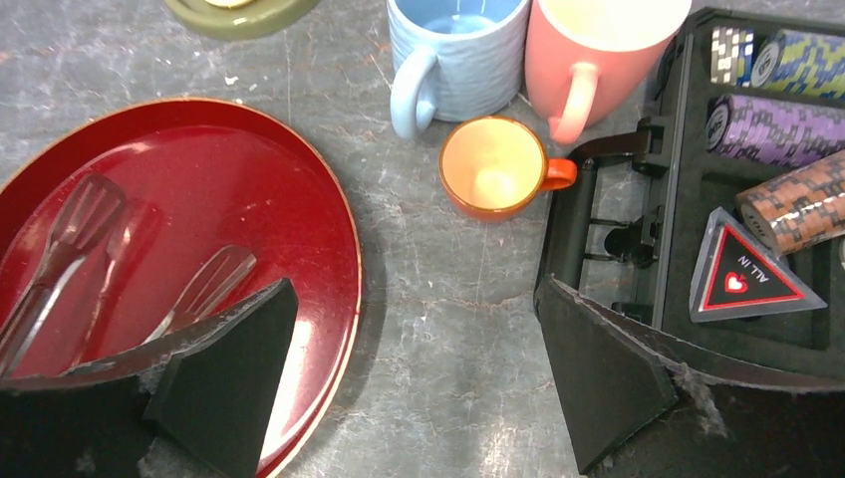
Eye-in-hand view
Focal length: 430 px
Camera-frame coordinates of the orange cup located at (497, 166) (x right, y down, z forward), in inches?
(1.9, -1.8, 10.5)
